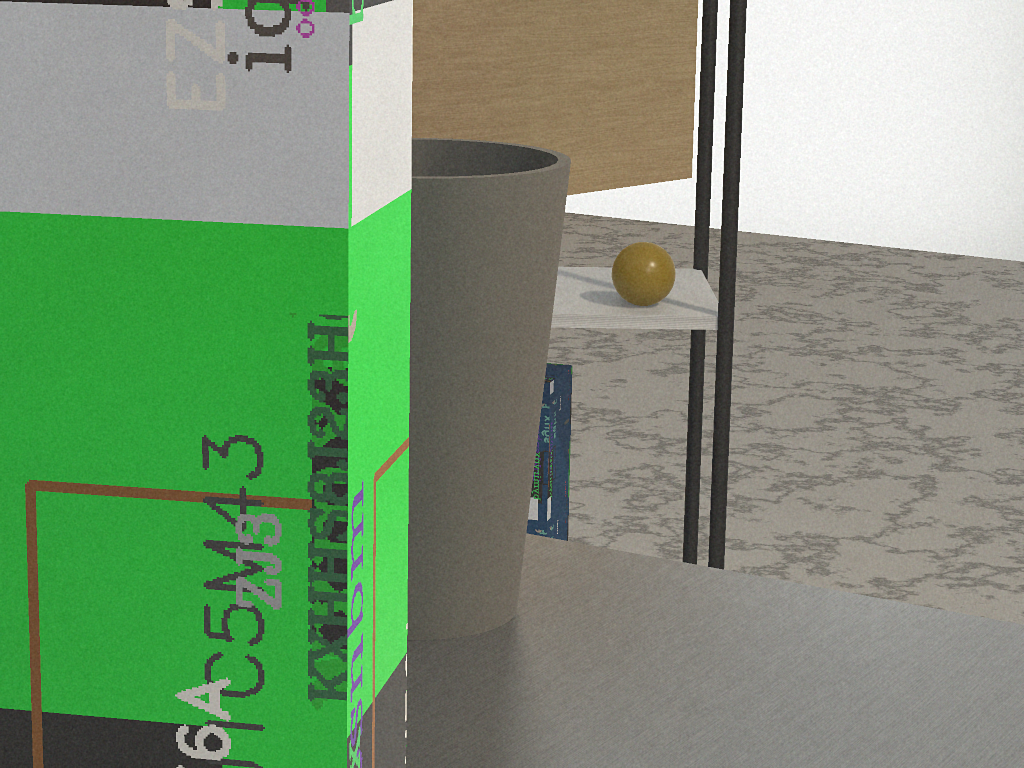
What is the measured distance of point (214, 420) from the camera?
32.4 cm

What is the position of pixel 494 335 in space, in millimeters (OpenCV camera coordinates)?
(-4, -11, 555)

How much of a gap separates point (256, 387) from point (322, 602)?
0.03m

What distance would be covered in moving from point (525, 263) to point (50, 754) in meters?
0.24

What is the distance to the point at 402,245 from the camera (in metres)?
0.35

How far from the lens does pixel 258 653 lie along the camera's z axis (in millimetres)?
331

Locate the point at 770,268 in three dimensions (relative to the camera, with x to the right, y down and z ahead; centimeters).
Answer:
(53.3, -23.8, 494.9)

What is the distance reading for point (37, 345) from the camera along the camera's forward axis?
32.7 cm

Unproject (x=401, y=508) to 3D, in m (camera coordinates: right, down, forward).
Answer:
(-0.016, 0.018, 0.356)

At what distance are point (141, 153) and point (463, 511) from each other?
258 mm

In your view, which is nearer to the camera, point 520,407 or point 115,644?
point 115,644

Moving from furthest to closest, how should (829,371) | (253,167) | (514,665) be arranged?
(829,371) → (514,665) → (253,167)

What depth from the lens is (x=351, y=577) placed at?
1.076ft

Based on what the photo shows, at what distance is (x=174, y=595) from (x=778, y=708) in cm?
23.2

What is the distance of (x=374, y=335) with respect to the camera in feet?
1.09

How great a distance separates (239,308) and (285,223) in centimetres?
1.3

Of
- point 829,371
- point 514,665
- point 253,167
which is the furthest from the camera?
point 829,371

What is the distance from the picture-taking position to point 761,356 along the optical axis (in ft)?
13.51

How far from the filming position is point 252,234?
0.32m

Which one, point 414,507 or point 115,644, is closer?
point 115,644

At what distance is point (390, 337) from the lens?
34.2cm

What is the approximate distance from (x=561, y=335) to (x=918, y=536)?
1287 millimetres
